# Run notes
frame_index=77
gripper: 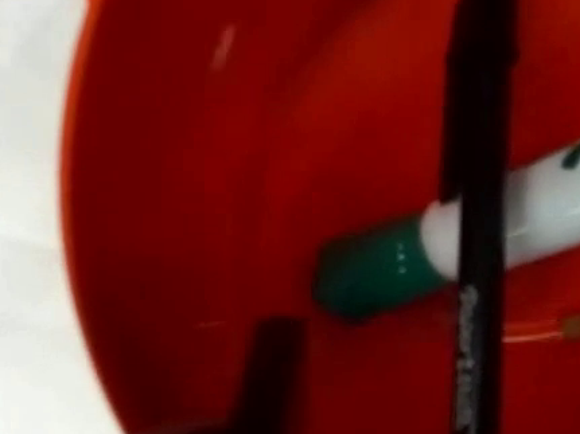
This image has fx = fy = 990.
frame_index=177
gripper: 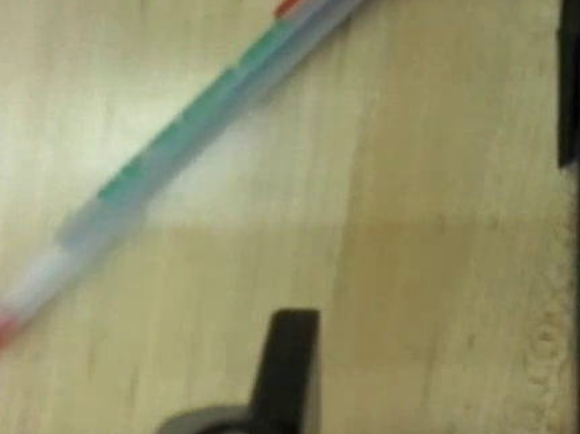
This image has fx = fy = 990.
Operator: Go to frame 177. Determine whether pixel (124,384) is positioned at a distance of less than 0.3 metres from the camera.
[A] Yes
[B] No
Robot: [A]
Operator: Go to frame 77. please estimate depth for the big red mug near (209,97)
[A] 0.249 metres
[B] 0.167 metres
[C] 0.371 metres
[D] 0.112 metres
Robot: [B]
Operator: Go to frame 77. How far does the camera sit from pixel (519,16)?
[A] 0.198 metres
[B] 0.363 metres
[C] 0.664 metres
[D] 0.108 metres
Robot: [A]
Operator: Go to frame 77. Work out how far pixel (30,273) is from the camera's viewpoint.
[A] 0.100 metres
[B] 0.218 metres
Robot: [B]
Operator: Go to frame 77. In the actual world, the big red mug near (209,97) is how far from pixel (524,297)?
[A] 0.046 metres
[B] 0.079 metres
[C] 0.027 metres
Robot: [B]
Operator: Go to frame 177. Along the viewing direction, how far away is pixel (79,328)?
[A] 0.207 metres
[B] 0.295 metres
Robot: [A]
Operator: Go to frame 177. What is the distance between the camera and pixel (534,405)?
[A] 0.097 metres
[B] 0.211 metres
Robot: [B]
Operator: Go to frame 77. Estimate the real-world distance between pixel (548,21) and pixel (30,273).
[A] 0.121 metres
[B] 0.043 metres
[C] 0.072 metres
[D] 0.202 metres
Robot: [A]
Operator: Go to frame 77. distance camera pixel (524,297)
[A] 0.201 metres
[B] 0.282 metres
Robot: [A]
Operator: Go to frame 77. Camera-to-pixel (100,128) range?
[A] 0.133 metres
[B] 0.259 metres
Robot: [A]
